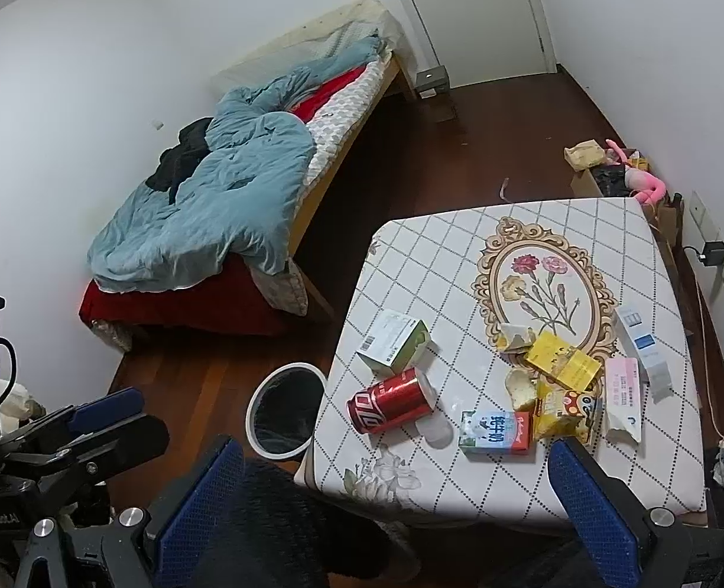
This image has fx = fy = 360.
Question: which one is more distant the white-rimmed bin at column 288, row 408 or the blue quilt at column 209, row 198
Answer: The blue quilt lies farther out.

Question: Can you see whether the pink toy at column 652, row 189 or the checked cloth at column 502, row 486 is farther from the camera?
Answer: The pink toy lies farther out.

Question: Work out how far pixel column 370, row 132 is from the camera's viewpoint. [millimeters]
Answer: I'd estimate 2364 millimeters.

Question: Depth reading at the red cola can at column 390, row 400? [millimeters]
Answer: 462 millimeters from the camera.

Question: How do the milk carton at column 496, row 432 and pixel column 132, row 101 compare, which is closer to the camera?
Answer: Pretty sure it's the milk carton at column 496, row 432.

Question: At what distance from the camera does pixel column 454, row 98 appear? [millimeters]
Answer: The depth is 2294 millimeters.

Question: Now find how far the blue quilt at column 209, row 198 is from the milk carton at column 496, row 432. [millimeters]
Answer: The distance is about 1157 millimeters.

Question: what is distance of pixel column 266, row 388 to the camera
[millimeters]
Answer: Depth: 916 millimeters.

